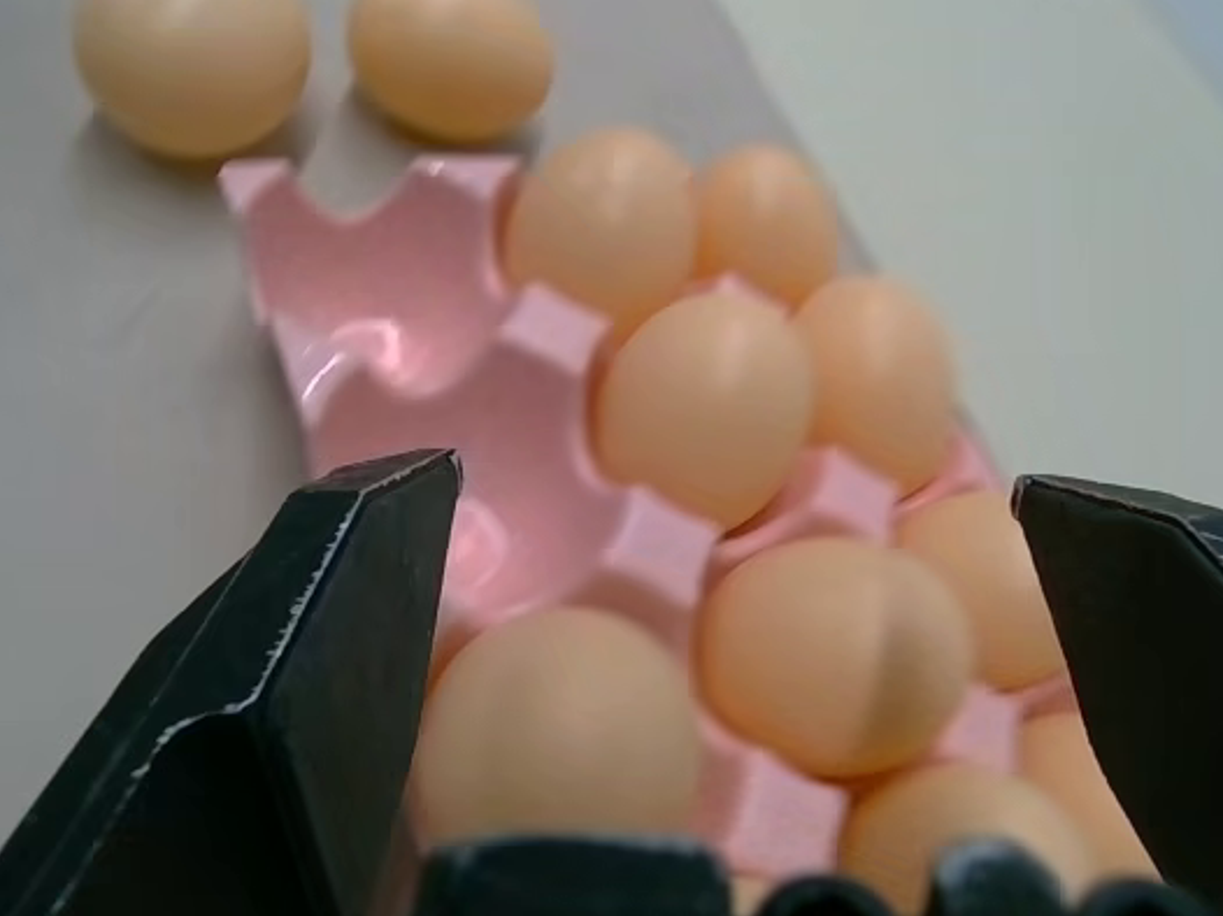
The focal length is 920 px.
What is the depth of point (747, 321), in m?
0.17
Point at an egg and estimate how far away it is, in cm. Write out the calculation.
Position in the image: (447, 43)
Edge pixels: (348, 25), (553, 76)
Apparent size = sqrt((553 - 348)**2 + (76 - 25)**2) = 211 px
Real size ~ 4.9 cm
Depth = focal length * real size / apparent size = 920 * 4.9 / 211 = 21.4 cm
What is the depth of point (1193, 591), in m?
0.07
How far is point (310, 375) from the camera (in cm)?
14.2
